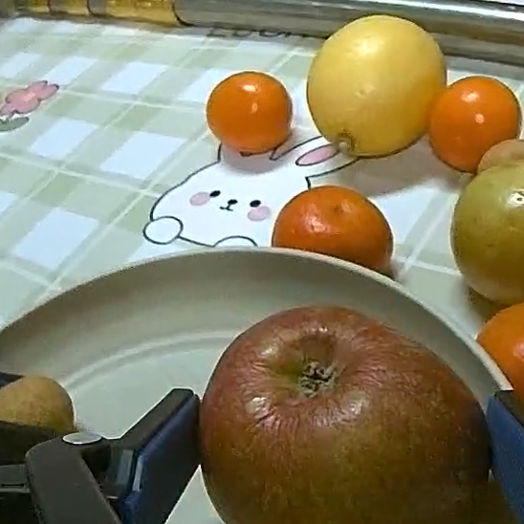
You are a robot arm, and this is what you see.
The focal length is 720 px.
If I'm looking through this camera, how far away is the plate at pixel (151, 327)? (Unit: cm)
In this image, the depth of the plate at pixel (151, 327) is roughly 23.7 centimetres.
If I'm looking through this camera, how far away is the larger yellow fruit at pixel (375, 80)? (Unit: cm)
In this image, the depth of the larger yellow fruit at pixel (375, 80) is roughly 27.4 centimetres.
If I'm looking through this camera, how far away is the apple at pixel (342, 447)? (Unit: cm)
In this image, the depth of the apple at pixel (342, 447) is roughly 11.7 centimetres.
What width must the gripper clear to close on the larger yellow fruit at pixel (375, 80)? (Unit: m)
From the image, the width of the larger yellow fruit at pixel (375, 80) is estimated at 0.050 metres.
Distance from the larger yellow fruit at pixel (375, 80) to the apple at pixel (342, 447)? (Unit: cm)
The 3D distance between the apple at pixel (342, 447) and the larger yellow fruit at pixel (375, 80) comes to 18.4 centimetres.
